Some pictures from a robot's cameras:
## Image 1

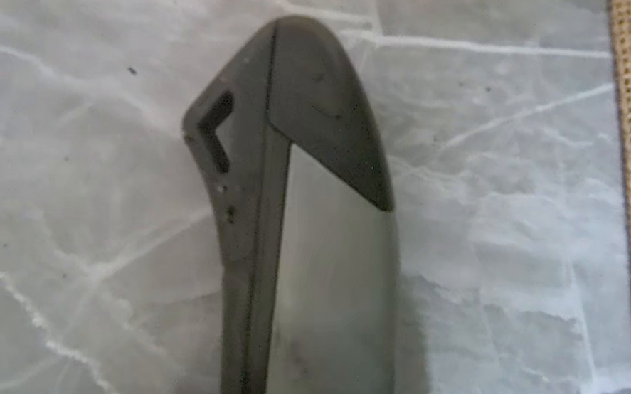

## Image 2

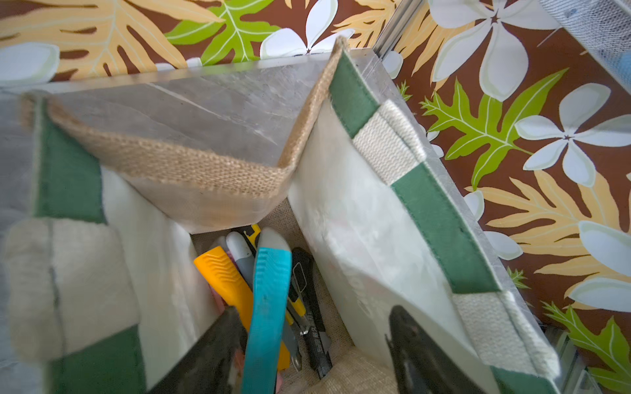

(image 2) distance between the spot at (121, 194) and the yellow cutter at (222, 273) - 15.2 cm.
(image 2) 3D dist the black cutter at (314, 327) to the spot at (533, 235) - 49.7 cm.
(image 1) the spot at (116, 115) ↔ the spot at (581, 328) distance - 11.5 cm.
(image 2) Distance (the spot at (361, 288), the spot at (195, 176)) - 17.5 cm.
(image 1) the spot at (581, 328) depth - 11.7 cm.
